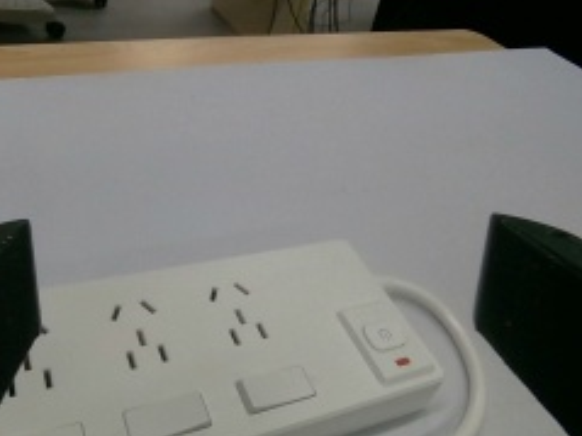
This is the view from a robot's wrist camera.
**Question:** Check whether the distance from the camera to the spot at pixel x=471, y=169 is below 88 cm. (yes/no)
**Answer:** Yes.

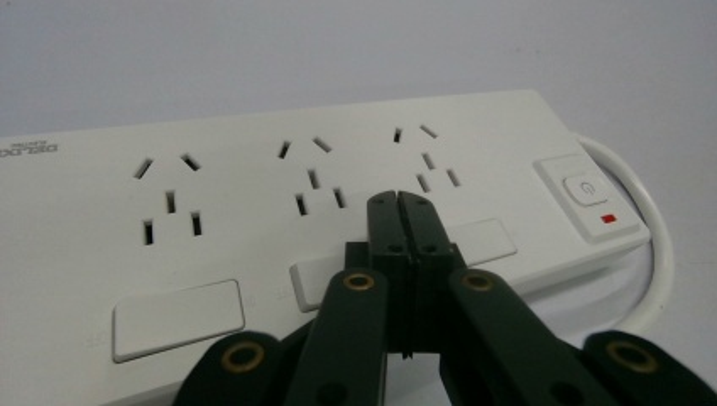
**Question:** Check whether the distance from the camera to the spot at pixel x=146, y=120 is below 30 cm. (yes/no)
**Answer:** Yes.

